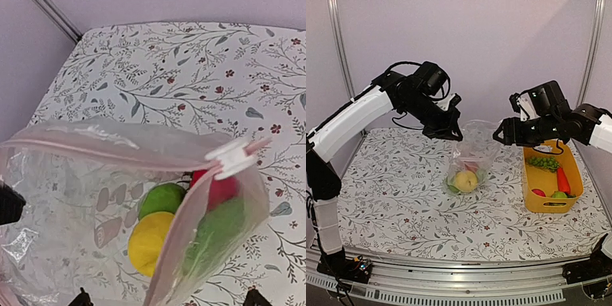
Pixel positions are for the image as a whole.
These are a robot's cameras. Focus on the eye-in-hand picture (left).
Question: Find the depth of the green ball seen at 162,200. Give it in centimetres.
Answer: about 33.3 cm

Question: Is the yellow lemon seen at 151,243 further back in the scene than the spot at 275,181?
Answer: no

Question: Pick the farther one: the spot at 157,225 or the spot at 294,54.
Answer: the spot at 294,54

